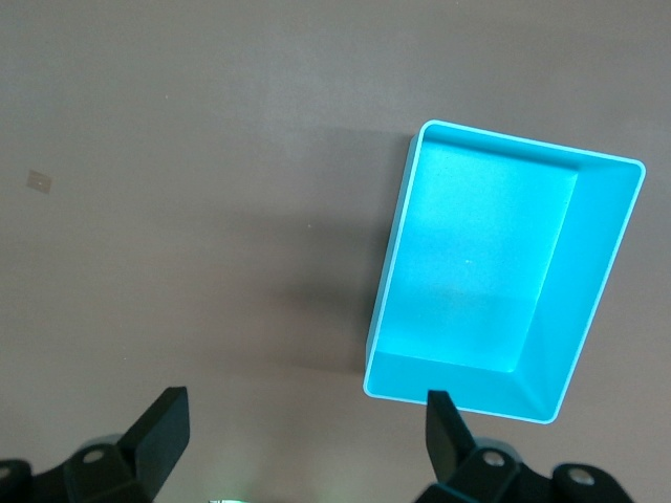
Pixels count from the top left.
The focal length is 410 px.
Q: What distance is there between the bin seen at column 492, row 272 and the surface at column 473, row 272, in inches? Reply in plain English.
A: A string stretched from the bin seen at column 492, row 272 to the surface at column 473, row 272 would measure 1.0 in.
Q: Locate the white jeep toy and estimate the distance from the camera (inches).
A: I can't see the white jeep toy here.
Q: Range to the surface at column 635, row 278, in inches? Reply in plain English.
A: The surface at column 635, row 278 lies at roughly 21.6 in from the camera.
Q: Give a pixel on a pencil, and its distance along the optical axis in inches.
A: This image doesn't seem to have a pencil in it.
